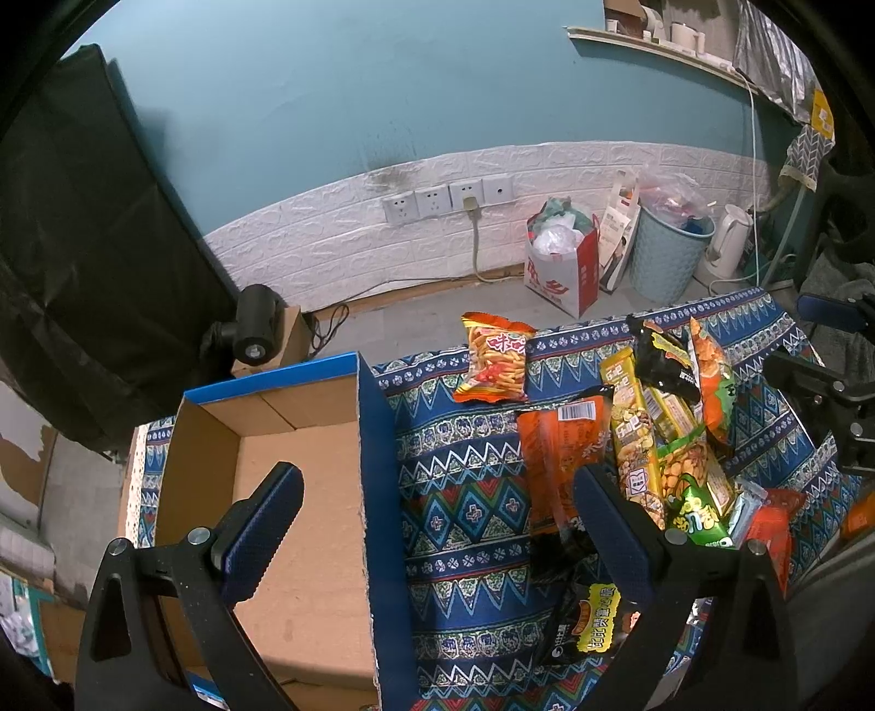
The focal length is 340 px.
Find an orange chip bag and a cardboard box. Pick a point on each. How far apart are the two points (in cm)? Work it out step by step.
Orange chip bag: at (496, 342), depth: about 31.6 cm
Cardboard box: at (323, 618), depth: about 24.8 cm
Gap across the image: about 31.8 cm
Depth gap = 31.6 - 24.8 = 6.8 cm
Straight-line distance = sqrt(gap across the image^2 + depth gap^2) = sqrt(31.8^2 + 6.8^2) = 32.5 cm
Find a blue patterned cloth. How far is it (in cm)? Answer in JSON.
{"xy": [478, 613], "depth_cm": 22.7}
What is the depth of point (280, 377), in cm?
29.4
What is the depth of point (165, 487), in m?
0.24
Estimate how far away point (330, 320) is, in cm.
102.2
